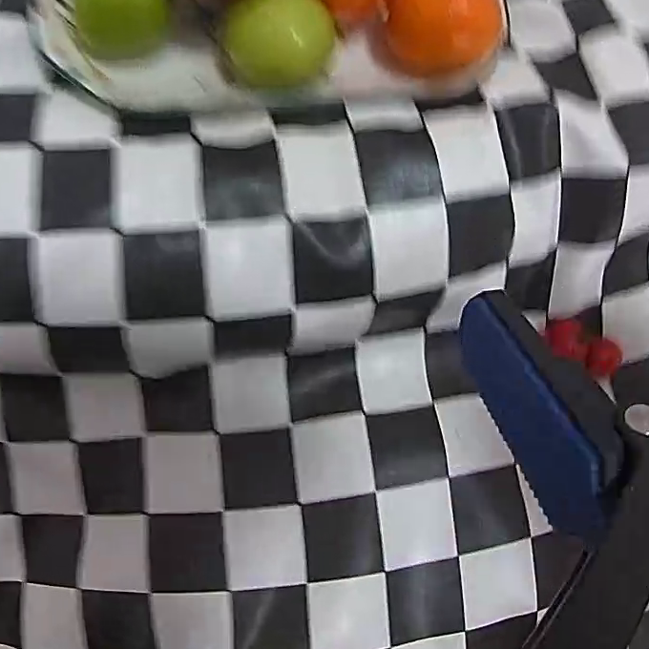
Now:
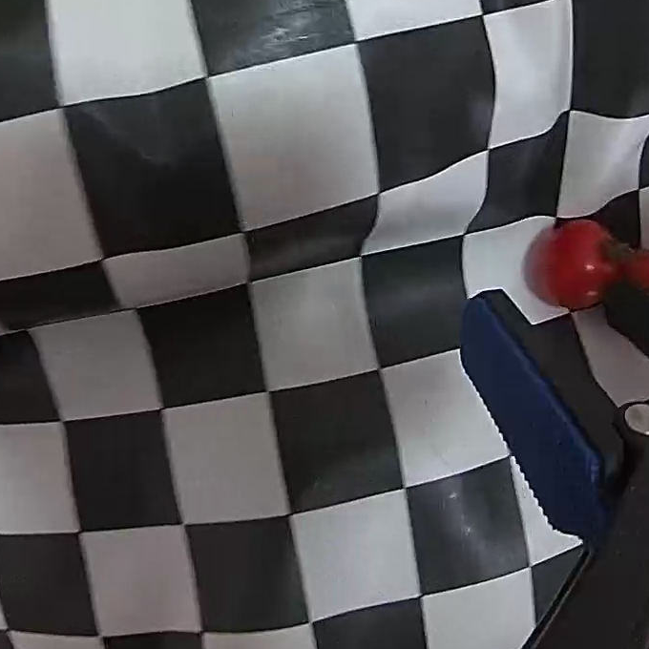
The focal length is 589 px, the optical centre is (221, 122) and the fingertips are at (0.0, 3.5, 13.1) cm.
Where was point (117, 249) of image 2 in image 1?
[303, 308]
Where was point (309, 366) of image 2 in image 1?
[388, 398]
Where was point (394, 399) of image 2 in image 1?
[440, 420]
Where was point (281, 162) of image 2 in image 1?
[401, 267]
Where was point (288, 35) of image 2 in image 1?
[409, 194]
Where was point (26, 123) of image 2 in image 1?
[265, 229]
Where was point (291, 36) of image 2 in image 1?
[411, 195]
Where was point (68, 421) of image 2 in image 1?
[219, 433]
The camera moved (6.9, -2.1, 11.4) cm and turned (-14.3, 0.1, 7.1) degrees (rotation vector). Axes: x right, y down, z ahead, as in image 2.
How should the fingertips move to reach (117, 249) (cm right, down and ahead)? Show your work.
Match in image 1: (303, 308)
Lens distortion: small
Without the rotation = (303, 308) rotated by (14.3, -0.1, -7.1) degrees = (311, 145)
Shift in x = 311 - 117 = 194 px
Pixels from centre = 311 - 221 = 90 px
Depth = (focal length * move right - pixels from centre * move ahead) / shift = (589 * 6.9 - 90 * 11.4) / 194 = (4064.1 - 1026) / 194 = 3038.1 / 194 = 15.7 cm
Right of the camera = (x - centre x) * depth / focal length = (117 - 221) * 15.7 / 589 = -2.8 cm
Down from the camera = (y - centre y) * depth / focal length = (249 - 122) * 15.7 / 589 = 3.4 cm
From the fingertips = (right, down, depth) - fingertips = (-2.8, 3.4, 15.7) - (0.0, 3.5, 13.1) = (-2.8, -0.1, 2.6) cm
Is that point where the fingertips would close? no
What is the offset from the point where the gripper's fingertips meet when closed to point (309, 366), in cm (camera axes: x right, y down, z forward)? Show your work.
Match in image 1: (388, 398)
Lens distortion: too large to triangulate
Estimated depth ~ 17.5 cm
Right of the camera ~ 2.8 cm
Down from the camera ~ 7.8 cm
From the fingertips = (right, down, depth) - fingertips = (2.8, 7.8, 17.5) - (0.0, 3.5, 13.1) = (2.8, 4.3, 4.4) cm
Is that point where the fingertips would close? no
